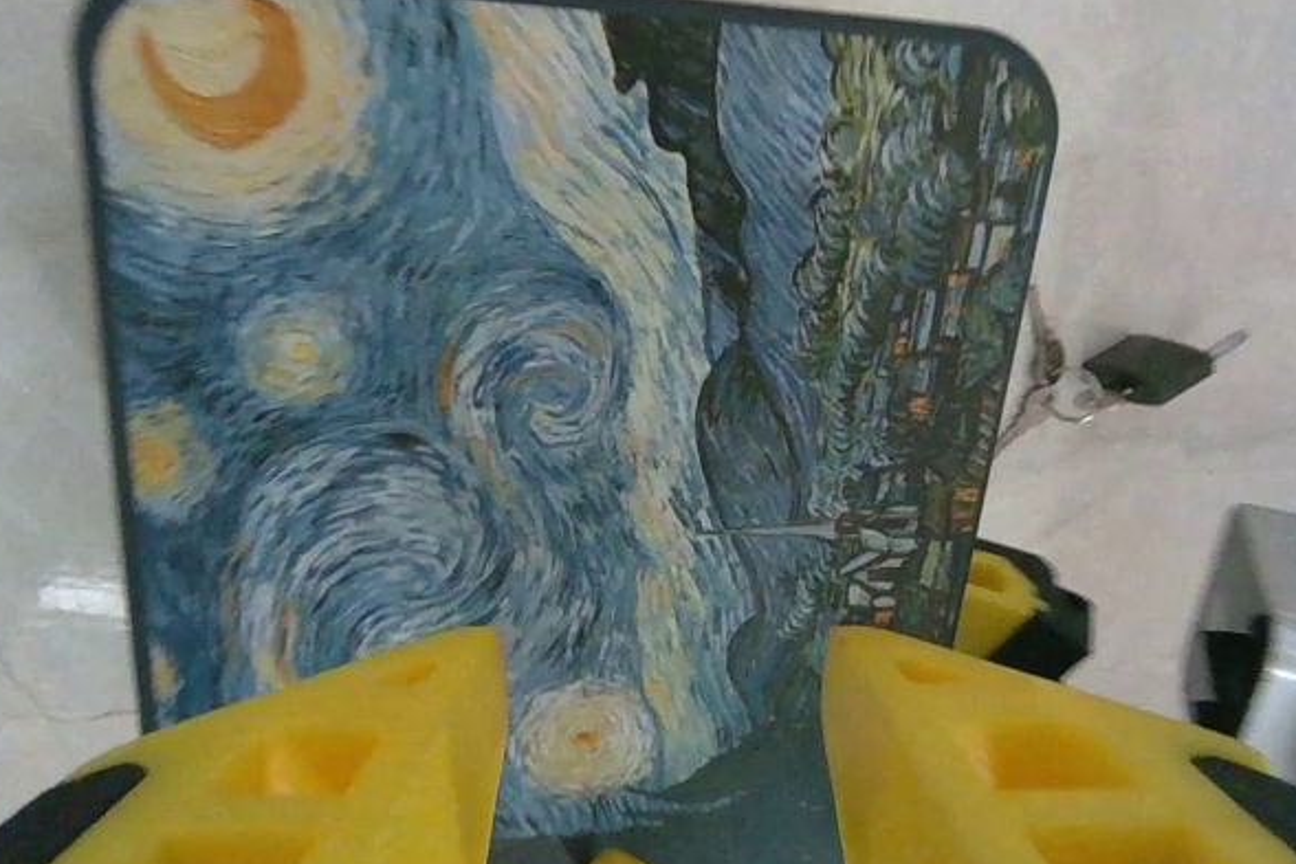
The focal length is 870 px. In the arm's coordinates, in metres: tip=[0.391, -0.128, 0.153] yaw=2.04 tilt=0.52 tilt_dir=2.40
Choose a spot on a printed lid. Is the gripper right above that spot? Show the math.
Printed lid: pixel (542, 388)
Going straight down, the gripper lands at: (538, 523)
Error right in the image ≈ 0.001 m
Error up in the image ≈ 0.021 m
Image right, in the arm's axes = (cos(yaw), sin(yaw)) = (cos(2.04), sin(2.04)) = (-0.452, 0.892)
Image up, in the arm's axes = (-sin(yaw), cos(yaw)) = (-0.892, -0.452)
Move = error right × image right + error up × image up = 0.001 × (-0.452, 0.892) + 0.021 × (-0.892, -0.452) = (-0.019, -0.009) m
New position = tip + move = (0.391, -0.128) + (-0.019, -0.009) = (0.372, -0.137) m
Distance to move = √((-0.019)² + (-0.009)²) = 0.021 m
Lined up (within 0.02 m)? 0.021 ≥ 0.02, so no
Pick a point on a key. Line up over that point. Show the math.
Key: pixel (1145, 368)
Going straight down, the gripper lands at: (538, 523)
Error right in the image ≈ 0.247 m
Error up in the image ≈ -0.032 m (measured parallel to the ground, though from here the point appears above the landing spot)
Image right, in the arm's axes = (cos(yaw), sin(yaw)) = (cos(2.04), sin(2.04)) = (-0.452, 0.892)
Image up, in the arm's axes = (-sin(yaw), cos(yaw)) = (-0.892, -0.452)
Move = error right × image right + error up × image up = 0.247 × (-0.452, 0.892) + (-0.032) × (-0.892, -0.452) = (-0.083, 0.235) m
New position = tip + move = (0.391, -0.128) + (-0.083, 0.235) = (0.308, 0.107) m
Distance to move = √((-0.083)² + 0.235²) = 0.249 m
Lined up before the move (within 0.02 m)? 0.249 ≥ 0.02, so no
